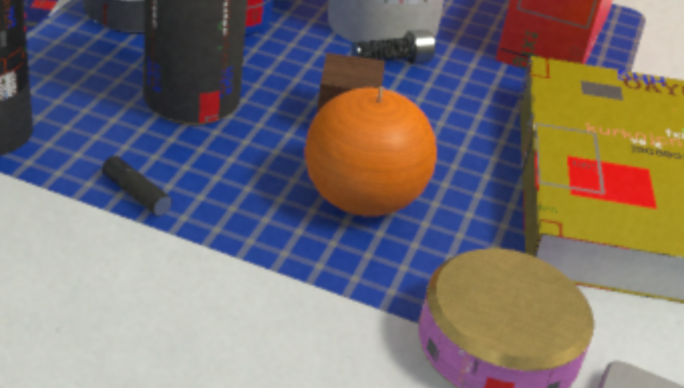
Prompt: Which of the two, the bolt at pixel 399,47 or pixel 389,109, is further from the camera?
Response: bolt at pixel 399,47

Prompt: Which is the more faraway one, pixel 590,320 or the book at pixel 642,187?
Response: book at pixel 642,187

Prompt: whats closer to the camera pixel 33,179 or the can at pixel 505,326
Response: can at pixel 505,326

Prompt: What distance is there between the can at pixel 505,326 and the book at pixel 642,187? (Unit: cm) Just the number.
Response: 16.0

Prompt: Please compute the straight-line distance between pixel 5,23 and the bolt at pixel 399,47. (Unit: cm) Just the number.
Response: 29.4

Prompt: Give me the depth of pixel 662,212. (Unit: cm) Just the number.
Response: 60.2

